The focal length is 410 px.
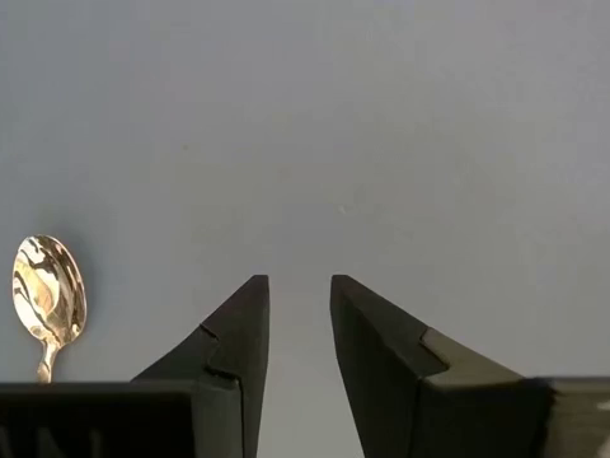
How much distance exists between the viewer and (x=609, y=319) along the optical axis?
0.18 metres

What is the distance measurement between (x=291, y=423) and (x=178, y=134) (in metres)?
0.14

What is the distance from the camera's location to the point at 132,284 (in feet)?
0.64

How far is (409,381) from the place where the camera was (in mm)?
65

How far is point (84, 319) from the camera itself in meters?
0.19

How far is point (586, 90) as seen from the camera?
178mm

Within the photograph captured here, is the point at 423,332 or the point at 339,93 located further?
the point at 339,93

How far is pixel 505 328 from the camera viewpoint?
0.603 ft

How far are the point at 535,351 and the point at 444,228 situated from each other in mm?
65

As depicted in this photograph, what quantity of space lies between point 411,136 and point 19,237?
7.70 inches

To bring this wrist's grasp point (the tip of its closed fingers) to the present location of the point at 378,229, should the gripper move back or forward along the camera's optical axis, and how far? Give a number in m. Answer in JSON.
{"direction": "forward", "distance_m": 0.077}

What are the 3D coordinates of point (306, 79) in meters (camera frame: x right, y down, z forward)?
(0.000, -0.067, 0.186)

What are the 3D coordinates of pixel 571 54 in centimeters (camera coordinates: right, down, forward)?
(10.9, -7.2, 17.8)

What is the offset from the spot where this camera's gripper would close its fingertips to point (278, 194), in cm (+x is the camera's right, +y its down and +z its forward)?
(-1.4, -3.4, 7.9)

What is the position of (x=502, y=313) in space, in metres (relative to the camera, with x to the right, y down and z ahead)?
(0.084, 0.036, 0.184)

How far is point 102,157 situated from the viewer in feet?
0.64

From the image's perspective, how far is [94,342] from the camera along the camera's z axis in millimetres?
198

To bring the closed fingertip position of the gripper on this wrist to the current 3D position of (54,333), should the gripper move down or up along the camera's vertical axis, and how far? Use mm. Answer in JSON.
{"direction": "down", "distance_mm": 30}

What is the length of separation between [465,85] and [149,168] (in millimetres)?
147

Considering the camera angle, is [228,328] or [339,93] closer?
[228,328]

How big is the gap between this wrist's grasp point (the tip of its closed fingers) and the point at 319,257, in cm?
7.9

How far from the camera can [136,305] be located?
196 millimetres

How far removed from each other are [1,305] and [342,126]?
0.630 feet

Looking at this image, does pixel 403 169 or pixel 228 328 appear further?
pixel 403 169

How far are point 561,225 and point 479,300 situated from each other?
1.79 inches
